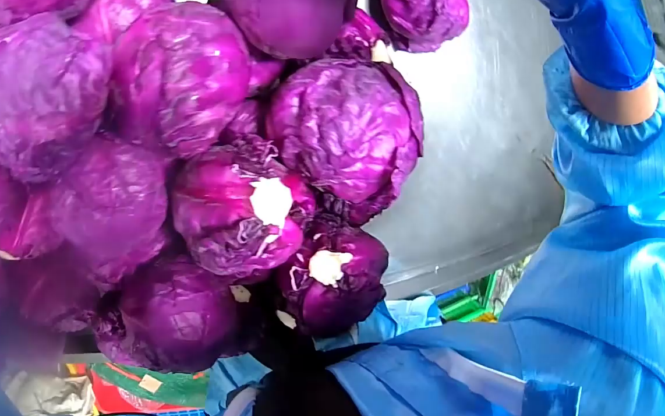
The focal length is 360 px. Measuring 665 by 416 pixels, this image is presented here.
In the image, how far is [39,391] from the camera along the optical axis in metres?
0.765

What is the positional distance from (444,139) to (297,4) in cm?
36.9

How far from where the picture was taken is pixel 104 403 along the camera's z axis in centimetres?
103.7

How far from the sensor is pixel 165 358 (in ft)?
0.876

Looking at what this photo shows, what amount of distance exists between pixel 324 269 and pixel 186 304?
124mm

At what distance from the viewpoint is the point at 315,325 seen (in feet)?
1.110

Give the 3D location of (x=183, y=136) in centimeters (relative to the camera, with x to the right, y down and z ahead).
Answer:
(-9.8, -4.7, 22.0)

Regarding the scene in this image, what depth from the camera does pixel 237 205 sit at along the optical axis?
0.245 metres

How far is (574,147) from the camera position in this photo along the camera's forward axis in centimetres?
20.1

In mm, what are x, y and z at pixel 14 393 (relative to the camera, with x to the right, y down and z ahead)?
(-978, 678, 719)

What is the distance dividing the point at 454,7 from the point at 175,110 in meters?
0.329

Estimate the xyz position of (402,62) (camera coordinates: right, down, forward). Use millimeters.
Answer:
(105, -194, 461)

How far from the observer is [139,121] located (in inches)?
7.86

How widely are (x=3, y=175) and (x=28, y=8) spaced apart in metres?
0.121

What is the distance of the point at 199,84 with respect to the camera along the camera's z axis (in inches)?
8.03

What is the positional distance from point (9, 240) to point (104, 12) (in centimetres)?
23.1

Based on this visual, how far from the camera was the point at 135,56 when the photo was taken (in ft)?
0.598
